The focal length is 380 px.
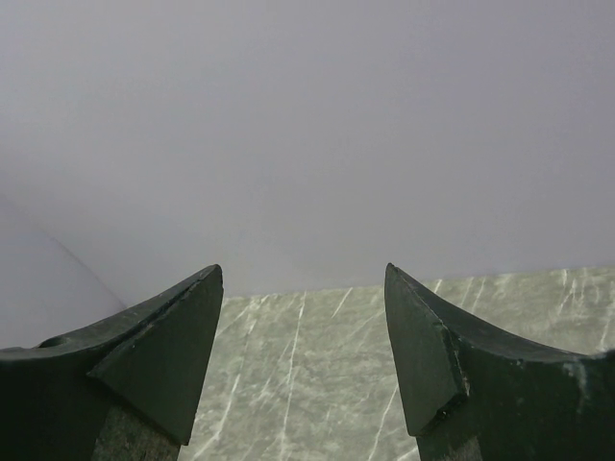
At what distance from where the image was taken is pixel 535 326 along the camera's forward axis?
0.46 metres

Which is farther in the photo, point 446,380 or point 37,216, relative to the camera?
point 37,216

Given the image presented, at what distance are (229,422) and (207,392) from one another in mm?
82

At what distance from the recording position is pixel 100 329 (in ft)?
0.27

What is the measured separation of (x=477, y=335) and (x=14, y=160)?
2.870 ft

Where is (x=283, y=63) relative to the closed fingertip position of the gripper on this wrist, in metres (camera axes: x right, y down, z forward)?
(-0.030, -0.207, 0.280)

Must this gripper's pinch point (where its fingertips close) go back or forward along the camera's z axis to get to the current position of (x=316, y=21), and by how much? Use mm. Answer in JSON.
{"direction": "forward", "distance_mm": 240}

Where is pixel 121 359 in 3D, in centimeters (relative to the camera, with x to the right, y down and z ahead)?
(-3.7, 2.5, 7.2)

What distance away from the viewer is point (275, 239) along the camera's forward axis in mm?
632

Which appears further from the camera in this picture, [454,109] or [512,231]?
[512,231]

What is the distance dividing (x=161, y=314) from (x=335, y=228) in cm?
48.8

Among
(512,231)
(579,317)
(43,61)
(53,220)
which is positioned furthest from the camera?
(53,220)

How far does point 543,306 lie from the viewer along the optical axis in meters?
0.47

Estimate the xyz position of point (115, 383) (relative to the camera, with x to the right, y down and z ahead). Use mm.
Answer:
(-37, 29, 70)

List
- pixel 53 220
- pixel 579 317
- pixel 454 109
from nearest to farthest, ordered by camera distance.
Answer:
pixel 454 109 < pixel 579 317 < pixel 53 220

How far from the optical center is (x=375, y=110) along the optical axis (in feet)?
1.43

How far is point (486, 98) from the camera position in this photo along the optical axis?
0.39 metres

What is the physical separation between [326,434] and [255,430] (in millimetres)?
111

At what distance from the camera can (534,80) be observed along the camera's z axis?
1.202 feet

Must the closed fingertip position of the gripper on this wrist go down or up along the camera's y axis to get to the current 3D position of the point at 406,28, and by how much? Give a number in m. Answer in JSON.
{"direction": "up", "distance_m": 0.216}

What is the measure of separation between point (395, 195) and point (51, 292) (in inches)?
31.04

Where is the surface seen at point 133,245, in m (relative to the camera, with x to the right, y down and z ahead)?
(-0.373, 0.035, 0.771)

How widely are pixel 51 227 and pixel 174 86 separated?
0.55 m

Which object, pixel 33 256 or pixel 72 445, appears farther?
pixel 33 256

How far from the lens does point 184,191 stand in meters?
0.62

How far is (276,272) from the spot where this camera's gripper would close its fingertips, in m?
0.55

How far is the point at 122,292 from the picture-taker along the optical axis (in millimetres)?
926
